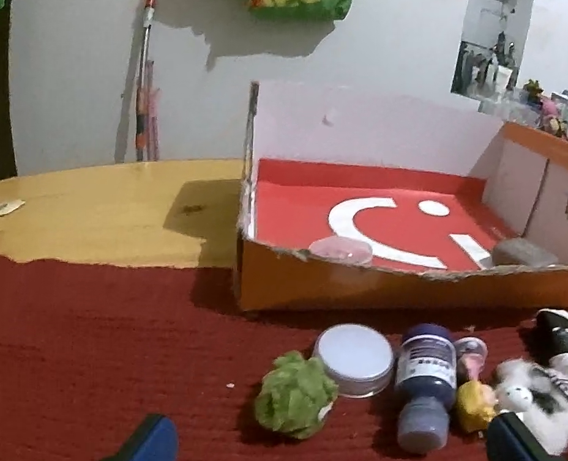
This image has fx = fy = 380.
1. If I drew a straight line from the orange cardboard box at (408, 292) to the purple bottle at (425, 386), how long would it be?
6.6 cm
2. Is the surface at (284, 444) less than 5.5 cm from the camera? (Y/N)
N
3. how far away is the white round lid at (354, 367) from the small yellow-haired doll at (474, 405)
5.9 cm
